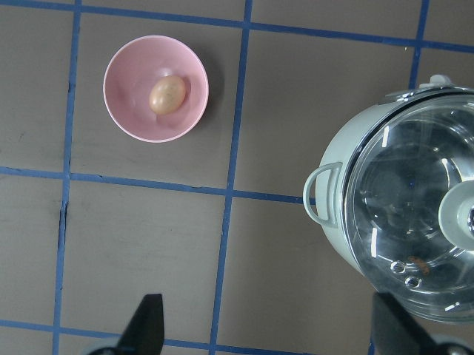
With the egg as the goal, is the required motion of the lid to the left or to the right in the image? left
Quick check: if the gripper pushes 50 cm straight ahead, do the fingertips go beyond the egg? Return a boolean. True
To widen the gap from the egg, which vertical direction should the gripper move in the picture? down
